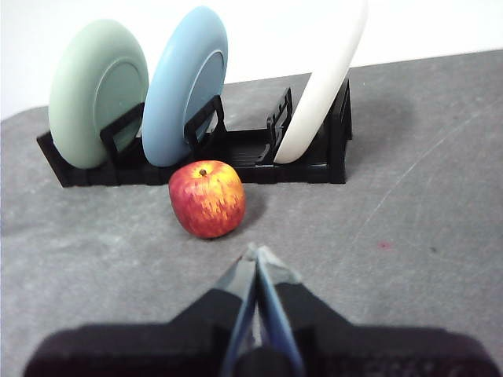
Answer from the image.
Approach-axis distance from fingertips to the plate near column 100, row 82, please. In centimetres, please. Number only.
31.2
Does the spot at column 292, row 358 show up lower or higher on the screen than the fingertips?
lower
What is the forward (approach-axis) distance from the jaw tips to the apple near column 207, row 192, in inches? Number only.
6.9
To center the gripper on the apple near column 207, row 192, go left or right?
left
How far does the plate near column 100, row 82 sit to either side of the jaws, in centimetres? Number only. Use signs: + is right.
-18.1
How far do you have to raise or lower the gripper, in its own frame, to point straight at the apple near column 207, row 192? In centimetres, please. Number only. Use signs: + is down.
4.6
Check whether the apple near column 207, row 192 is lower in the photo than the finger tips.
no
